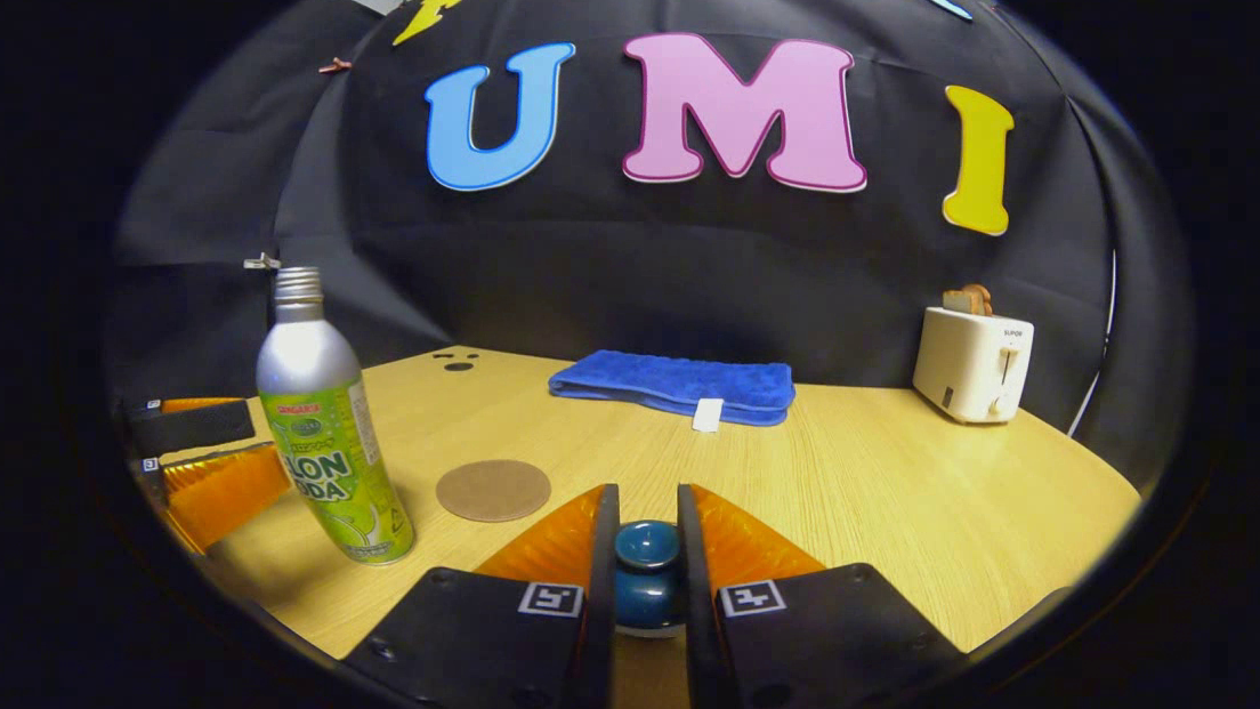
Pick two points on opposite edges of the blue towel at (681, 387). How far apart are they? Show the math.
Physical size ≈ 35.0 cm
Edge pixels: (552, 378), (793, 396)
Size in pixels = √((793 − 552)² + (396 − 378)²) = 242 px
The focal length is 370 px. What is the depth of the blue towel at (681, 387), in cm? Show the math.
Depth = focal length × physical size / size in pixels = 370 × 35.0 / 242 = 53.5 cm
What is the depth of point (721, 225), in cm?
54.0
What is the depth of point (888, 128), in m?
0.395
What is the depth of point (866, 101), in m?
0.388
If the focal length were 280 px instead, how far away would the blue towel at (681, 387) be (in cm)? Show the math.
Depth = focal length × physical size / size in pixels = 280 × 35.0 / 242 = 40.5 cm
